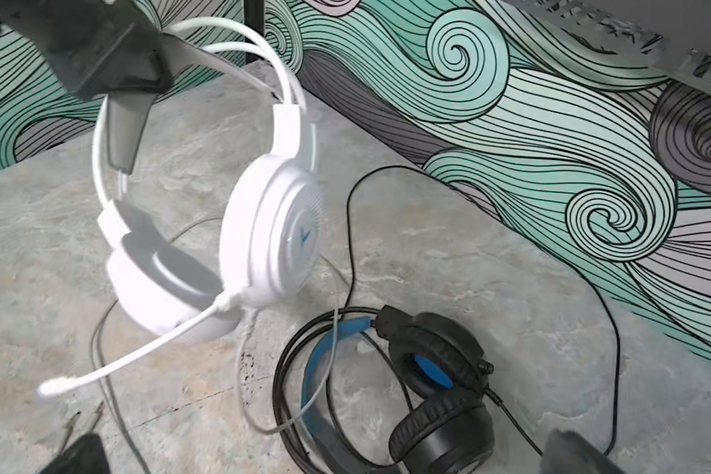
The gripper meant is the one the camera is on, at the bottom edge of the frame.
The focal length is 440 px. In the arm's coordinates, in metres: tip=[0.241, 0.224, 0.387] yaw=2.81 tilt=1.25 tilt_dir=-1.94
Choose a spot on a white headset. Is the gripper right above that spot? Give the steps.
White headset: pixel (276, 226)
Where the gripper would land: below the image
Error right in the image ~ -0.014 m
Error up in the image ~ 0.145 m
Image right, in the arm's axes = (cos(yaw), sin(yaw)) = (cos(2.81), sin(2.81)) = (-0.946, 0.326)
Image up, in the arm's axes = (-sin(yaw), cos(yaw)) = (-0.326, -0.946)
Move = error right * image right + error up * image up = -0.014 * (-0.946, 0.326) + 0.145 * (-0.326, -0.946) = (-0.034, -0.142) m
Target = tip + move = (0.241, 0.224) + (-0.034, -0.142) = (0.207, 0.082) m
Distance to move = sqrt((-0.034)**2 + (-0.142)**2) = 0.146 m
Lined up (within 0.02 m)? 0.146 >= 0.02, so no
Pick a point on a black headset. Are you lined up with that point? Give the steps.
Black headset: pixel (439, 415)
Where the gripper would land: below the image
Error right in the image ~ 0.140 m
Error up in the image ~ 0.119 m
Image right, in the arm's axes = (cos(yaw), sin(yaw)) = (cos(2.81), sin(2.81)) = (-0.946, 0.326)
Image up, in the arm's axes = (-sin(yaw), cos(yaw)) = (-0.326, -0.946)
Move = error right * image right + error up * image up = 0.140 * (-0.946, 0.326) + 0.119 * (-0.326, -0.946) = (-0.171, -0.067) m
Target = tip + move = (0.241, 0.224) + (-0.171, -0.067) = (0.070, 0.157) m
Distance to move = sqrt((-0.171)**2 + (-0.067)**2) = 0.184 m
Lined up (within 0.02 m)? 0.184 >= 0.02, so no
